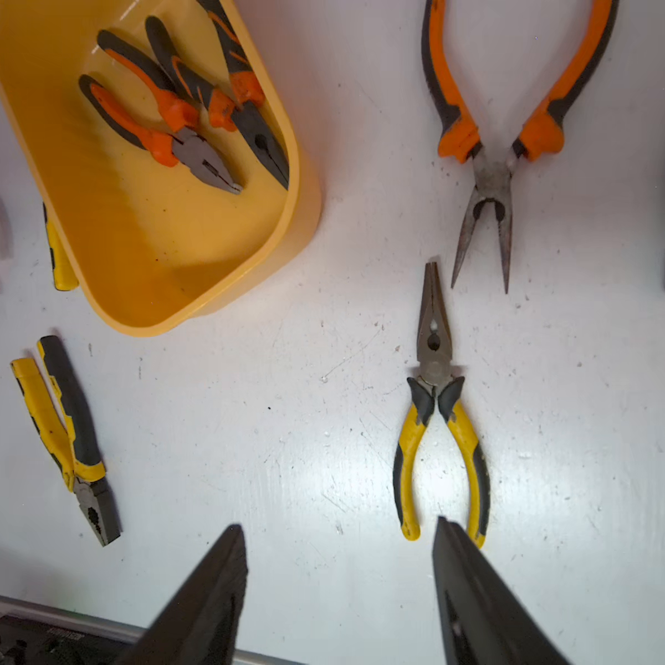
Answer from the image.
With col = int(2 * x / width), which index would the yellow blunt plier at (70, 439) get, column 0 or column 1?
column 0
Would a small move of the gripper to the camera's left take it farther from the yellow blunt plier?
no
